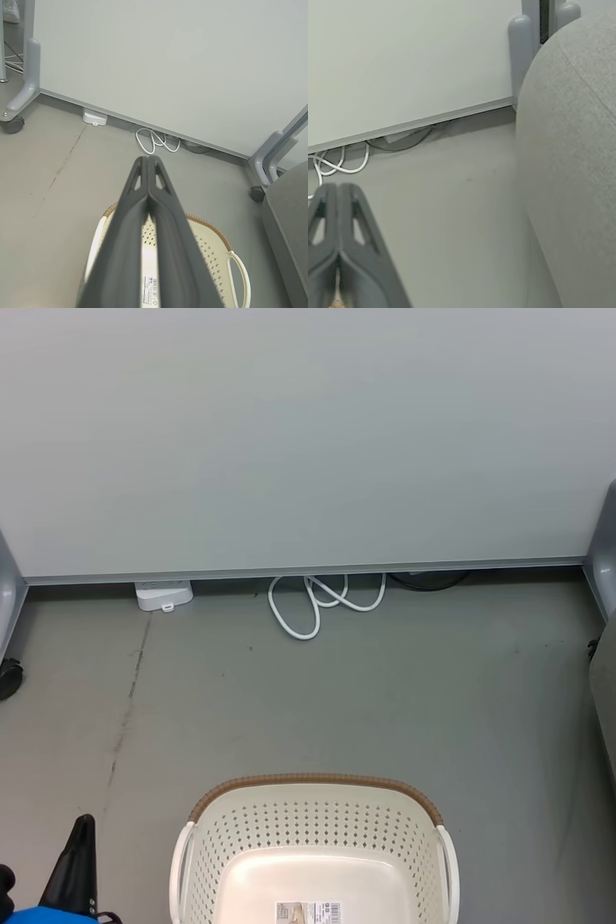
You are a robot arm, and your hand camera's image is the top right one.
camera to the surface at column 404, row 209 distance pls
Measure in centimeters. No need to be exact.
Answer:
76
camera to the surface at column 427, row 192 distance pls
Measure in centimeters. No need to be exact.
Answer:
79
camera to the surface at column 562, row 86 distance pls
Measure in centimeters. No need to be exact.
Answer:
42
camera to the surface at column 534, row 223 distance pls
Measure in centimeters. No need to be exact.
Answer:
52
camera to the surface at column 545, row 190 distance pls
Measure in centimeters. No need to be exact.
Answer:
44
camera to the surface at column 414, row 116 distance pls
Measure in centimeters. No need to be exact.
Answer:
84
